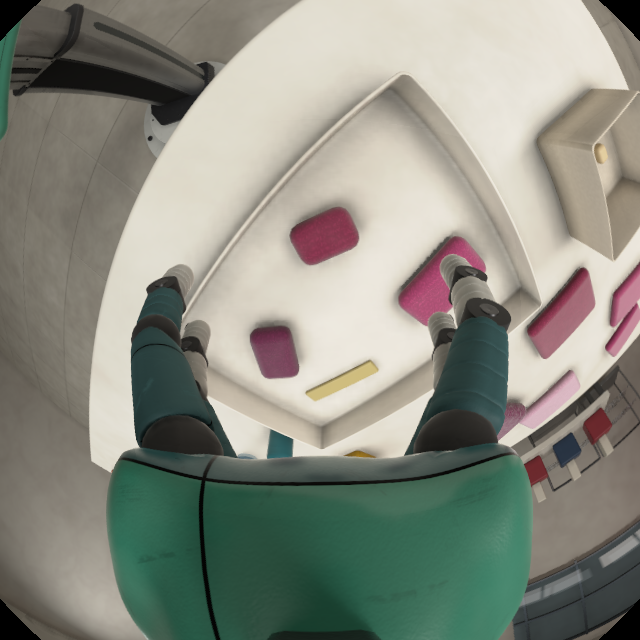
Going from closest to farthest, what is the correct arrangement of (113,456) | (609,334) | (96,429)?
(609,334), (96,429), (113,456)

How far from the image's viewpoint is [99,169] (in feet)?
2.521

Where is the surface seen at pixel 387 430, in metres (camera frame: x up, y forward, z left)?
(-0.248, 0.524, -0.151)

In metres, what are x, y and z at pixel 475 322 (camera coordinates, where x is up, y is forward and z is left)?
(-0.001, 0.069, -0.048)

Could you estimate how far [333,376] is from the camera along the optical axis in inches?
16.09

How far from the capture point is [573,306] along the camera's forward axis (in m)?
0.305

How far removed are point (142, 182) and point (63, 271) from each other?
0.957m

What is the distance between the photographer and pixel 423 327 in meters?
0.354

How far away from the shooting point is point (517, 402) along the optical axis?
0.506 metres

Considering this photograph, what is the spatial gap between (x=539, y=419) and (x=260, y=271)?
851mm

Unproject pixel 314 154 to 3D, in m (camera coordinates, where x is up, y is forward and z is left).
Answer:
(0.169, 0.223, 0.006)

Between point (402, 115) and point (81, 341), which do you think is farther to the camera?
point (81, 341)

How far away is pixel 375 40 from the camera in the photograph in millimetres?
146

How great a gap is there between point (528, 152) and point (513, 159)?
0.032 meters

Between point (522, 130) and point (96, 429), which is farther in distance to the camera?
point (96, 429)

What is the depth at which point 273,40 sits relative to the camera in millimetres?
147

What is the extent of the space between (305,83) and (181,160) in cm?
16.0

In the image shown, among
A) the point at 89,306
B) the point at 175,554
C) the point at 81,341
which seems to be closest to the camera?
the point at 175,554

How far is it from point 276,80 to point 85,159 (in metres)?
1.393

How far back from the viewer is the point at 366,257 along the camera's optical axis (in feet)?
0.962

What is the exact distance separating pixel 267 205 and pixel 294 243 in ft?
0.176

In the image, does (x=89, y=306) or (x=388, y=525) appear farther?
(x=89, y=306)

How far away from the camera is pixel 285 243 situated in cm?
28.3
